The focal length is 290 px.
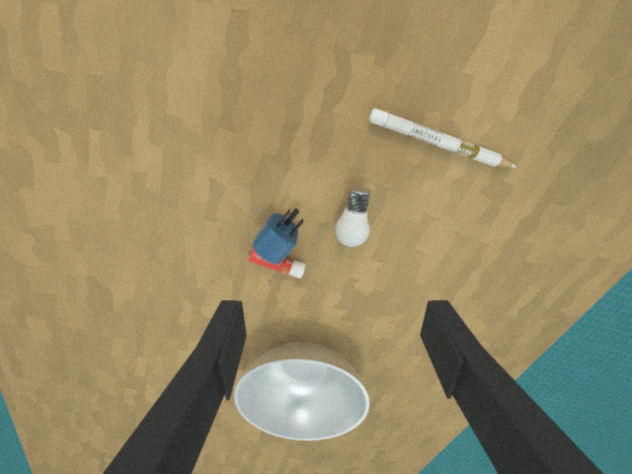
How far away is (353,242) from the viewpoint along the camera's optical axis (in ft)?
0.75

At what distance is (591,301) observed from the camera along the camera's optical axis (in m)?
0.28

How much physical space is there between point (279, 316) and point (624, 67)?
329 mm

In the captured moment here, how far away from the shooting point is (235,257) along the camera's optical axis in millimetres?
272

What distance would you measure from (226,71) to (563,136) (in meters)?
0.24

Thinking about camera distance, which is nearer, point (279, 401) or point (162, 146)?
point (162, 146)

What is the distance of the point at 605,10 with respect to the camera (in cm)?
17.4

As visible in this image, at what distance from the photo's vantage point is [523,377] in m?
1.41

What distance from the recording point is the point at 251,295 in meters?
0.29

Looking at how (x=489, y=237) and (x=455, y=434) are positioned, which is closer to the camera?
(x=489, y=237)

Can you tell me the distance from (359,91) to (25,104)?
9.62 inches

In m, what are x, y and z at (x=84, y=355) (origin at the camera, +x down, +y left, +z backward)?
(0.144, 0.279, -0.350)

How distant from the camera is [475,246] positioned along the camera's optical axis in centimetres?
25.6

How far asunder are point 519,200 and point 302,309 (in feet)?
0.71

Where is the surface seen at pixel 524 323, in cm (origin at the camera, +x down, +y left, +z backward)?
(8.9, -21.4, -29.8)

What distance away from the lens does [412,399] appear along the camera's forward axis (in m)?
0.37

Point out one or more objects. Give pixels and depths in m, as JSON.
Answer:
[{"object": "battery", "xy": [284, 267], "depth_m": 0.258}, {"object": "bulb", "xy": [355, 217], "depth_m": 0.222}, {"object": "bowl", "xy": [302, 393], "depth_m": 0.353}, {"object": "plug", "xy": [276, 237], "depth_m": 0.217}, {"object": "pencil", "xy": [437, 138], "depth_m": 0.206}]
